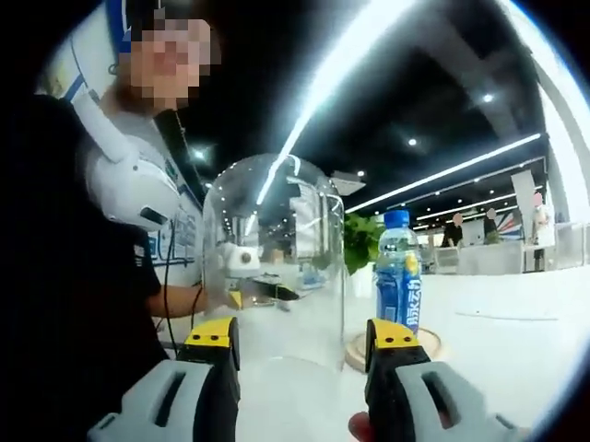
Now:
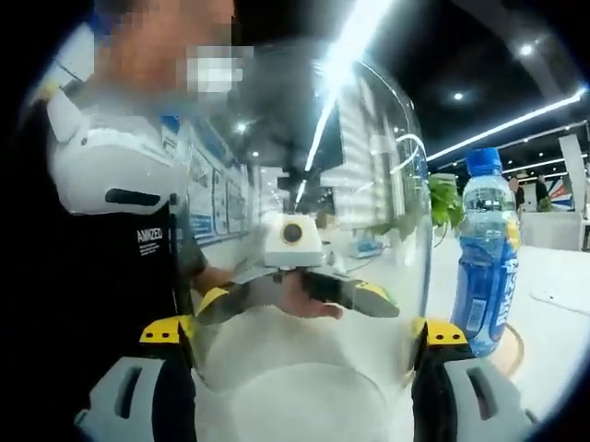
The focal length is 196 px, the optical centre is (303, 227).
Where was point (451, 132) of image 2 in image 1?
[401, 175]
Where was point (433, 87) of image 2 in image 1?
[389, 135]
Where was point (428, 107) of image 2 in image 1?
[383, 151]
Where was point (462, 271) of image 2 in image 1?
[378, 289]
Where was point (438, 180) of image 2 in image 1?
[376, 224]
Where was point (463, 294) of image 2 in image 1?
[379, 303]
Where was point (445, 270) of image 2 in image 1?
hidden
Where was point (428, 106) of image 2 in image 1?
[383, 150]
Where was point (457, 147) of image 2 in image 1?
[407, 189]
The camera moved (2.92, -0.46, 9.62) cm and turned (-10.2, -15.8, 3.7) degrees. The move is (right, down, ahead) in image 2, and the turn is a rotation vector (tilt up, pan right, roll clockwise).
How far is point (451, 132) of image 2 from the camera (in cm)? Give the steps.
Same point in image 1: (401, 175)
Lens distortion: too large to triangulate
Depth ≈ 266.4 cm
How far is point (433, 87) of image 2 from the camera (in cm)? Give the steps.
Same point in image 1: (389, 135)
Lens distortion: too large to triangulate
Depth ≈ 175.7 cm
